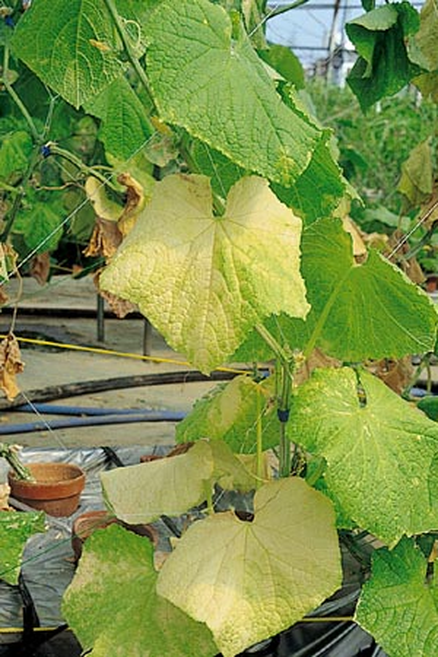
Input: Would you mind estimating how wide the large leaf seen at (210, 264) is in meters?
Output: 0.22
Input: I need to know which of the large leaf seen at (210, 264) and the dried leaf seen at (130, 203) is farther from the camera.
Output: dried leaf
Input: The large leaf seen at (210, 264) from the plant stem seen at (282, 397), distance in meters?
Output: 0.30
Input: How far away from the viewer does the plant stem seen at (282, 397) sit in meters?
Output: 1.93
